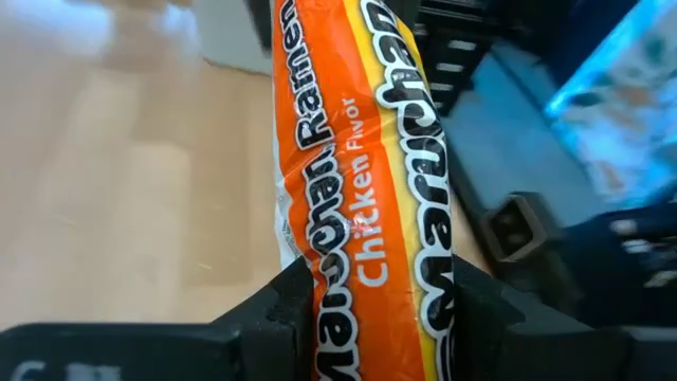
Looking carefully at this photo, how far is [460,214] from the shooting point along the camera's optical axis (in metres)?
0.321

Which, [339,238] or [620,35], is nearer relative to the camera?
[339,238]

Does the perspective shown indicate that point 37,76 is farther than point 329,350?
Yes

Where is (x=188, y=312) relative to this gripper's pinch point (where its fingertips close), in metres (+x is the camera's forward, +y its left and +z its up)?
(0.103, 0.105, -0.055)

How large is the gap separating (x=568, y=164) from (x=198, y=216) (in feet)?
7.403

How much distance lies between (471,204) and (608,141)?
7.145 ft

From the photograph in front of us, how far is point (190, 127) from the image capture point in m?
0.309

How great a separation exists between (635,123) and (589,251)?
1666 millimetres

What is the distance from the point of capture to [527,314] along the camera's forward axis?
0.202 ft

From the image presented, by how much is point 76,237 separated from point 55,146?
9.0 centimetres

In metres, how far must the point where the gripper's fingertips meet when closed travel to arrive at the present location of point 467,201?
0.244

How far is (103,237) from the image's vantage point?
0.750ft

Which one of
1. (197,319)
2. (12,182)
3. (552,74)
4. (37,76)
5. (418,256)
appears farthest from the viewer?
(552,74)

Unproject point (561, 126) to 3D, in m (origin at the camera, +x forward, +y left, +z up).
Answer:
(2.191, -1.416, 0.437)

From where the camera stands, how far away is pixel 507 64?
105.26 inches

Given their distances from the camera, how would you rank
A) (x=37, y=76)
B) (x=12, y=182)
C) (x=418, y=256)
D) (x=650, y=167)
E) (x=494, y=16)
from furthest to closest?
1. (x=650, y=167)
2. (x=494, y=16)
3. (x=37, y=76)
4. (x=12, y=182)
5. (x=418, y=256)

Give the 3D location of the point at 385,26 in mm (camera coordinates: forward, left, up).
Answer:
(91, -12, 45)

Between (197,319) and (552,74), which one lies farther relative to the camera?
(552,74)

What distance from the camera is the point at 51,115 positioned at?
281 mm

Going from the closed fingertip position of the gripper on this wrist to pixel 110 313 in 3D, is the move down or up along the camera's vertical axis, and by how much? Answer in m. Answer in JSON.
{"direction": "down", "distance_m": 0.052}

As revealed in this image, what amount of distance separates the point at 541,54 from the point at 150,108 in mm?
3197

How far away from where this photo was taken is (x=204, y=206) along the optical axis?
262 millimetres

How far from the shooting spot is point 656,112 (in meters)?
1.777

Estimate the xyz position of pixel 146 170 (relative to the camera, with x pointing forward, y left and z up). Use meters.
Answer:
(0.270, 0.155, 0.018)

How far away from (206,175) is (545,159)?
6.950ft

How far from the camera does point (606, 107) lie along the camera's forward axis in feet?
6.445

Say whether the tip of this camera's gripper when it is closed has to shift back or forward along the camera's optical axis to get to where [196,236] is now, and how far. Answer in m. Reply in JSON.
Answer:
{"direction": "forward", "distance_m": 0.136}
